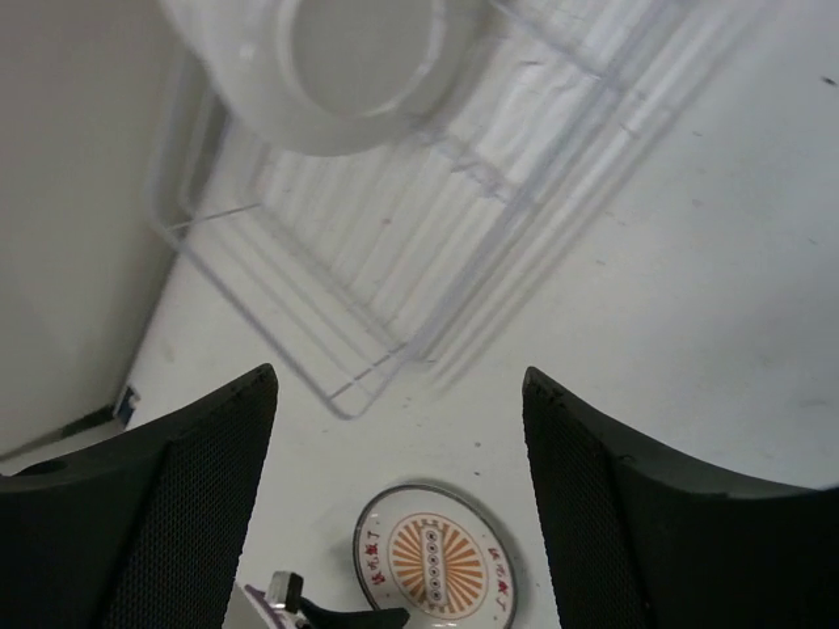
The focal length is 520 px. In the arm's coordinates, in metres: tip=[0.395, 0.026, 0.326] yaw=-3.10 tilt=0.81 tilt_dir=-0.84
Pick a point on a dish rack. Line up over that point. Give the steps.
Dish rack: at (357, 261)
Spot straight below the gripper: (634, 250)
Error right in the picture ≈ -0.273 m
Error up in the picture ≈ -0.037 m
Picture right, in the arm's axes = (cos(yaw), sin(yaw)) = (cos(-3.10), sin(-3.10)) = (-0.999, -0.042)
Picture up, in the arm's axes = (-sin(yaw), cos(yaw)) = (0.042, -0.999)
Move = error right * picture right + error up * picture up = -0.273 * (-0.999, -0.042) + (-0.037) * (0.042, -0.999) = (0.271, 0.048) m
New position = tip + move = (0.395, 0.026) + (0.271, 0.048) = (0.666, 0.074) m
Length of the move = sqrt(0.271^2 + 0.048^2) = 0.275 m
Lined up already (within 0.02 m)? 0.275 >= 0.02, so no
